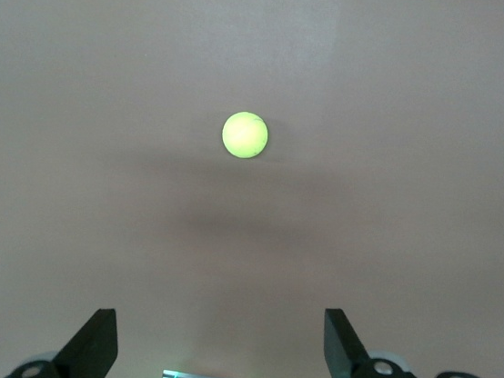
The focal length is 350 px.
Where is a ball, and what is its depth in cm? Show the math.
Pixel: (246, 134)
Opposite edges: (245, 112), (245, 158)
Apparent size = 158 - 112 = 46 px
True size ≈ 6.7 cm
Depth = focal length * true size / apparent size = 350 * 6.7 / 46 = 51.0 cm
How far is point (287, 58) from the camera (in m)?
0.514
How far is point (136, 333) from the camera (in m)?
0.646
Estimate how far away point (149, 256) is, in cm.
60.5
